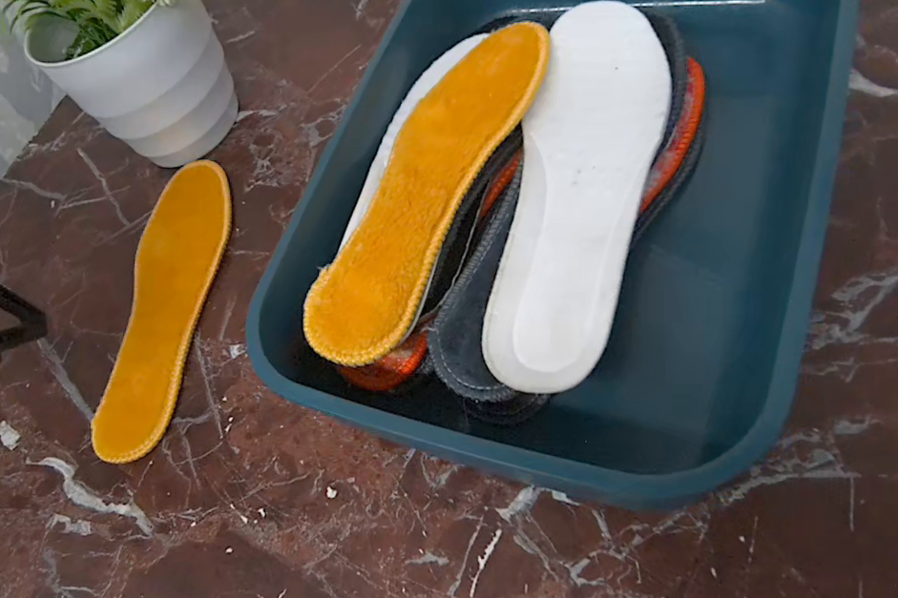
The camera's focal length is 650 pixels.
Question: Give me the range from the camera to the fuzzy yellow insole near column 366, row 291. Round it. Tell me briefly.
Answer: Estimated at 0.33 metres.

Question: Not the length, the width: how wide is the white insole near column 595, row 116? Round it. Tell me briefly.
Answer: Somewhere near 0.06 metres.

